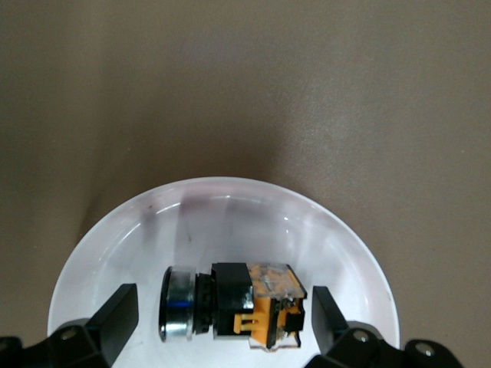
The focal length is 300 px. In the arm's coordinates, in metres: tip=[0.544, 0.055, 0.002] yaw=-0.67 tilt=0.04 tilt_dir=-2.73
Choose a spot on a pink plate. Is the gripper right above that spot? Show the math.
Pink plate: pixel (230, 203)
Going straight down, the gripper lands at: (227, 293)
Gap right in the image ≈ 0.003 m
Gap up in the image ≈ 0.051 m
Image right, in the arm's axes = (cos(yaw), sin(yaw)) = (cos(-0.67), sin(-0.67)) = (0.784, -0.621)
Image up, in the arm's axes = (-sin(yaw), cos(yaw)) = (0.621, 0.784)
Move = gap right × image right + gap up × image up = 0.003 × (0.784, -0.621) + 0.051 × (0.621, 0.784) = (0.034, 0.038) m
New position = tip + move = (0.544, 0.055) + (0.034, 0.038) = (0.578, 0.093) m
Distance to move = √(0.034² + 0.038²) = 0.051 m
Lined up (within 0.02 m)? 0.051 ≥ 0.02, so no
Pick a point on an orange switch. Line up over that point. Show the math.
Orange switch: pixel (257, 307)
Going straight down, the gripper lands at: (227, 293)
Gap right in the image ≈ 0.016 m
Gap up in the image ≈ 0.009 m (measured in the arm's xy plane; from this camera angle, the point appears below the landing spot)
Image right, in the arm's axes = (cos(yaw), sin(yaw)) = (cos(-0.67), sin(-0.67)) = (0.784, -0.621)
Image up, in the arm's axes = (-sin(yaw), cos(yaw)) = (0.621, 0.784)
Move = gap right × image right + gap up × image up = 0.016 × (0.784, -0.621) + 0.009 × (0.621, 0.784) = (0.018, -0.003) m
New position = tip + move = (0.544, 0.055) + (0.018, -0.003) = (0.562, 0.052) m
Distance to move = √(0.018² + (-0.003)²) = 0.018 m
Already lined up (within 0.02 m)? 0.018 < 0.02, so yes
